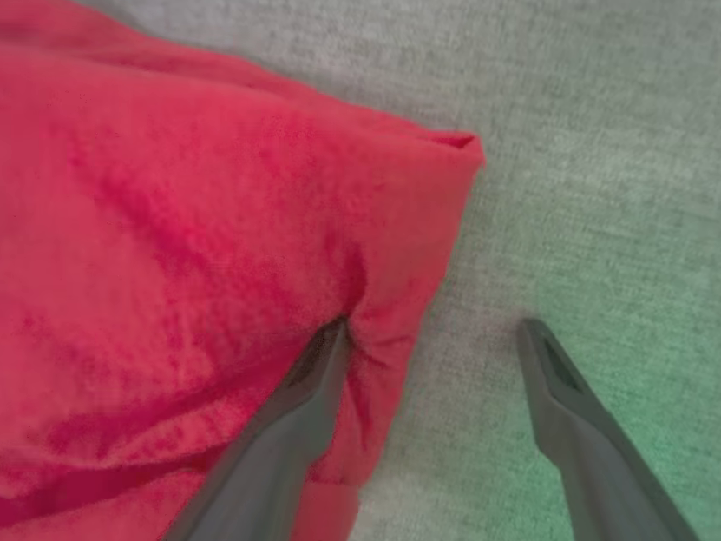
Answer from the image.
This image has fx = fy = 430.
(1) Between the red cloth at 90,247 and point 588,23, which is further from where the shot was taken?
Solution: The red cloth at 90,247.
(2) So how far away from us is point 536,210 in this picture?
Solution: 8.8 cm.
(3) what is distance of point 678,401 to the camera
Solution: 8.4 cm.
